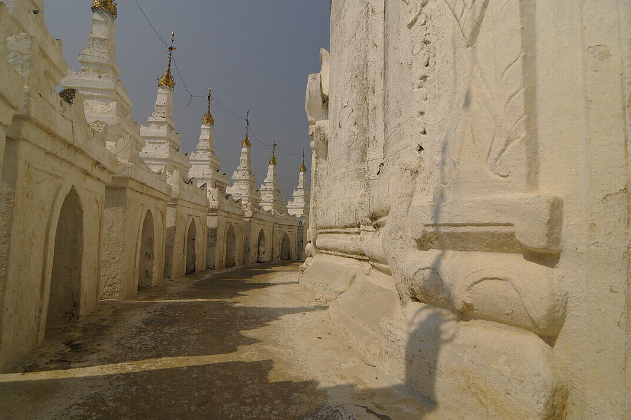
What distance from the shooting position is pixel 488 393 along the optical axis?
1.86 m

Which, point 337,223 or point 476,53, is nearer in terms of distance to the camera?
point 476,53

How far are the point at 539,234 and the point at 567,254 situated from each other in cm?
16

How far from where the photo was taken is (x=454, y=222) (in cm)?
229

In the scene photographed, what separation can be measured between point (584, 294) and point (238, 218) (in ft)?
43.4

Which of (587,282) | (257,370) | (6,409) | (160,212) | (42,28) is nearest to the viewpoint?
(587,282)

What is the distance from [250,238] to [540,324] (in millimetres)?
14483

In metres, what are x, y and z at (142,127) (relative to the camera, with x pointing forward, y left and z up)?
(14.76, 7.12, 3.39)

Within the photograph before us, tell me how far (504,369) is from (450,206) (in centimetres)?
98

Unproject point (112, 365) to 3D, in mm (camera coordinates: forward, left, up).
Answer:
(2856, 1620, -1240)

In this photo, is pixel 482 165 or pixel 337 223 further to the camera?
pixel 337 223

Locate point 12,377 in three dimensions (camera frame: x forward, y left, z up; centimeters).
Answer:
(255, 216, -119)

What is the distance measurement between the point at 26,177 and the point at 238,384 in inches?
96.5

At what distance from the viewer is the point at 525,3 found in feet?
6.90

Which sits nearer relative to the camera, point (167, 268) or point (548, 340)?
point (548, 340)

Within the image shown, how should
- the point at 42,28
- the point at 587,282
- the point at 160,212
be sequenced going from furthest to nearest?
the point at 160,212, the point at 42,28, the point at 587,282

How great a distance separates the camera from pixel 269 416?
2.09 meters

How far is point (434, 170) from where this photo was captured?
2.59m

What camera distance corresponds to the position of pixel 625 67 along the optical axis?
1729mm

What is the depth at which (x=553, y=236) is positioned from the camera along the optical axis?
1.84m

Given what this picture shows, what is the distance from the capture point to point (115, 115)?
9.79 meters

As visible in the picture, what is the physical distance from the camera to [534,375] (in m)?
1.72

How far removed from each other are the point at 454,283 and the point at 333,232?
4.21 meters
